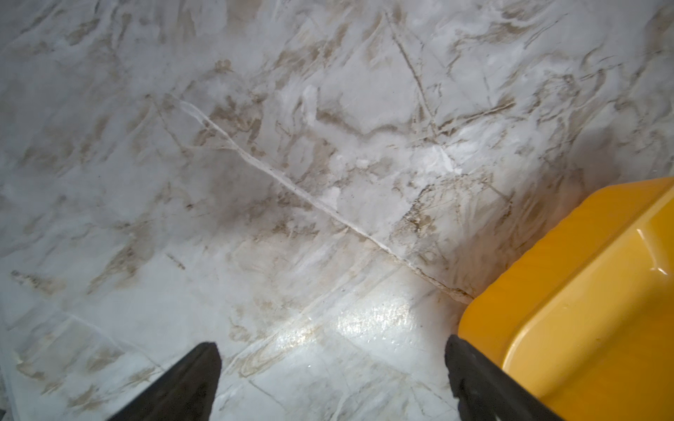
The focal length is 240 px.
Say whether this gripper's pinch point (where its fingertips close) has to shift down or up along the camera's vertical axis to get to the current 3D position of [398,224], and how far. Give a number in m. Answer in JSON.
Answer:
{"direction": "up", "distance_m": 0.047}

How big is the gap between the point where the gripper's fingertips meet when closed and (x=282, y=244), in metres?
0.11

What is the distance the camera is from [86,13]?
0.17 meters

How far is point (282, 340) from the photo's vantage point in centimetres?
19.8

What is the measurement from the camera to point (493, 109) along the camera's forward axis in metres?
0.21

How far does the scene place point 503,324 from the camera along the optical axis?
6.74 inches

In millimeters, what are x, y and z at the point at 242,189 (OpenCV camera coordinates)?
(-72, -22, 188)

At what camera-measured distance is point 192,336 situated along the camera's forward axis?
18.9 centimetres

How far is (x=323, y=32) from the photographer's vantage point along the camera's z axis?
0.19 m

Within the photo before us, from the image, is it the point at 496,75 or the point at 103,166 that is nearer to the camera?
the point at 103,166

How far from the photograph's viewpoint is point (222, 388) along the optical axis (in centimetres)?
19.4

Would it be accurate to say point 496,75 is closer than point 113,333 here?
No

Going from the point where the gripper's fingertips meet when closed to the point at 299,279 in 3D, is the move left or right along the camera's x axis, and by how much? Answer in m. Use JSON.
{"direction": "left", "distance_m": 0.028}

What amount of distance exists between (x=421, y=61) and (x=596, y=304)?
0.905ft

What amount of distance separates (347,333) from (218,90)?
21.2 centimetres

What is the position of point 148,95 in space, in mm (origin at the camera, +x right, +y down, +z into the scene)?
(-138, -87, 177)

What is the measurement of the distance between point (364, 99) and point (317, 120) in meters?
0.04

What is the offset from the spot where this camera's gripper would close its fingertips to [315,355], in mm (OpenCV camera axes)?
(-16, 58, 107)

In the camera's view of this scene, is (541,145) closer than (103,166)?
No

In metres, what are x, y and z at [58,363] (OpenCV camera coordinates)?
(-0.209, 0.102, 0.179)

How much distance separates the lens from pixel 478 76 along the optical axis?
0.21 metres

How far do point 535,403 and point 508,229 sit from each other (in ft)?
0.64

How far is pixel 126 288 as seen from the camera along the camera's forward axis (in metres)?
0.18

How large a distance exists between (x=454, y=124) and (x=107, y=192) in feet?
0.93

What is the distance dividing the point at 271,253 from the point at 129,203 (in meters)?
0.11
